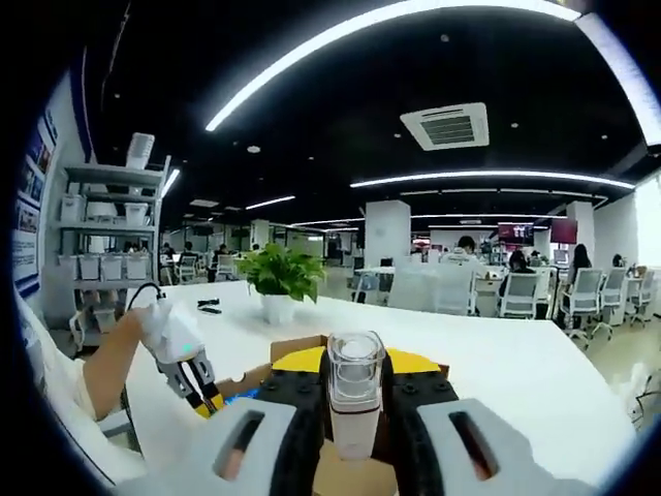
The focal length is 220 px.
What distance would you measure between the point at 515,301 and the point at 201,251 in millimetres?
6297

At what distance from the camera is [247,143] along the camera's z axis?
2.747 meters

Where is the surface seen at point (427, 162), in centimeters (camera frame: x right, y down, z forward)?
(127.9, -141.8, 310.3)

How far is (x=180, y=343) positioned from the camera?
17.6 centimetres

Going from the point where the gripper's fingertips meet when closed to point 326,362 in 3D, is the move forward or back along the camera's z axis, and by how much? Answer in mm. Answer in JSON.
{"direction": "back", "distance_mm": 26}

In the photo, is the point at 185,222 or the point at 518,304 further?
the point at 185,222

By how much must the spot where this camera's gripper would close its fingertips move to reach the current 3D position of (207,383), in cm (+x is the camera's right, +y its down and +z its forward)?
(-21.4, 13.7, 9.6)

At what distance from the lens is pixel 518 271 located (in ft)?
6.241

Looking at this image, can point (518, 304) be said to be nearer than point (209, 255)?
Yes

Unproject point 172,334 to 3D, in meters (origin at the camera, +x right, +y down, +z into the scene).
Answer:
(-0.195, 0.093, 0.173)

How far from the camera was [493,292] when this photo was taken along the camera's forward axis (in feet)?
7.769

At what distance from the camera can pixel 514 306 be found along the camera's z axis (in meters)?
1.880

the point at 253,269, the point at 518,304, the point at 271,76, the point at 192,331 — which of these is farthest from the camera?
the point at 518,304

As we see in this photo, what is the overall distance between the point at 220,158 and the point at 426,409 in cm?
414.0

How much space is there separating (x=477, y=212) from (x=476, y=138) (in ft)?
9.322

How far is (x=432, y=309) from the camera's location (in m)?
1.071

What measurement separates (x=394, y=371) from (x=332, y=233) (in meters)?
4.971

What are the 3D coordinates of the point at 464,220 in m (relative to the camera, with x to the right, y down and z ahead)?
(2.744, -0.727, 4.536)

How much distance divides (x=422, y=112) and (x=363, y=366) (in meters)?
2.397

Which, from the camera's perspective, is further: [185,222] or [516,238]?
[185,222]

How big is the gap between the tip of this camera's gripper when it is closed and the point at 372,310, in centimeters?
99.5

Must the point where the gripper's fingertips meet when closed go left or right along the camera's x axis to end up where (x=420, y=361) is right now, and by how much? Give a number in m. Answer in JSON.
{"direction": "right", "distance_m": 0.023}

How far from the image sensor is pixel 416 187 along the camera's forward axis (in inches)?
173.27

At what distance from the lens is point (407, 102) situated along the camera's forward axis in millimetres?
1842

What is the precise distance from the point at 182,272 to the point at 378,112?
5181 millimetres

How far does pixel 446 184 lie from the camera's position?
405.3cm

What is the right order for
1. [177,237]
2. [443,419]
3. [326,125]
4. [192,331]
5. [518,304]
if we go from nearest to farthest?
[443,419]
[192,331]
[518,304]
[326,125]
[177,237]
